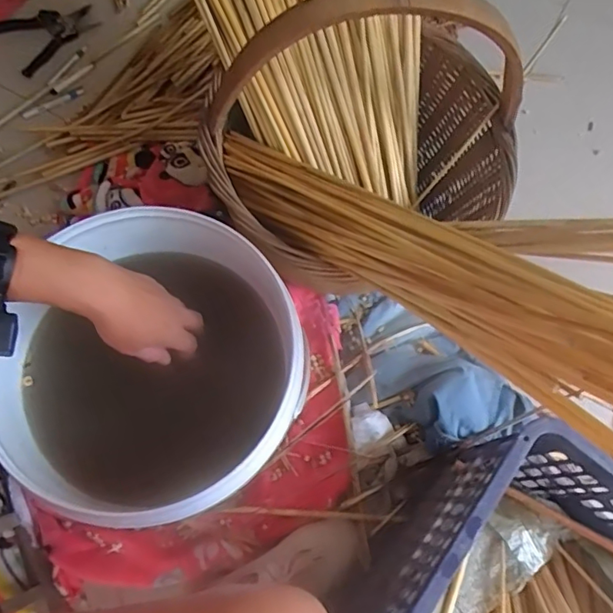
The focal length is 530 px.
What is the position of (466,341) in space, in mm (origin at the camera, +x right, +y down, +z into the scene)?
(140, 30, 470)

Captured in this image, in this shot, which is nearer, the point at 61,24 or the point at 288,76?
the point at 288,76

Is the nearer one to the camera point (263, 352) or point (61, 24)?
point (263, 352)

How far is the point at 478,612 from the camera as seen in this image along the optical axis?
56.9 cm

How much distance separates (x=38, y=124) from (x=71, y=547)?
706 mm

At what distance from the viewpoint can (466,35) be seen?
1.103 metres

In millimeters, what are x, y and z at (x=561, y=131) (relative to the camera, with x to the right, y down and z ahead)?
(489, -336, 1022)

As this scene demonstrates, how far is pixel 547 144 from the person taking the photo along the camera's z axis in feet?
3.314

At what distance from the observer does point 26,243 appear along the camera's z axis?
0.410 m

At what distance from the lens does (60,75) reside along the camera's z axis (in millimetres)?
966

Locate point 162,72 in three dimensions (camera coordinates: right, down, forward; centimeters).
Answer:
(-26.6, -43.3, 96.3)

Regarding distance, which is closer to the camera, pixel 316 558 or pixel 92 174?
pixel 316 558

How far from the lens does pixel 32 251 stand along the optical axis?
0.409 metres

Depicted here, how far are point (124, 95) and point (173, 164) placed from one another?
18.3 centimetres

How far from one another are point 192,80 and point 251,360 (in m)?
0.566

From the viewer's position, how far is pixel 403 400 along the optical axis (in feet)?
2.549

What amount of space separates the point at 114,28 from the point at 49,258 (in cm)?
79.6

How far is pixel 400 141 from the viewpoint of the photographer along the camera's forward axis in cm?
75.4

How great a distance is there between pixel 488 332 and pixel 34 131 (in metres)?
0.852

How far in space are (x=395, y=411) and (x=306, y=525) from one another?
0.667ft

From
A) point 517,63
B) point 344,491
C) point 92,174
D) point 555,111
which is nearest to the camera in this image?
point 517,63

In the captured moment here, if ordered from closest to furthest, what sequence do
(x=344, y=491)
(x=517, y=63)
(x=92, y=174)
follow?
(x=517, y=63)
(x=344, y=491)
(x=92, y=174)

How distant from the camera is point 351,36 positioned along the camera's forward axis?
2.177 ft
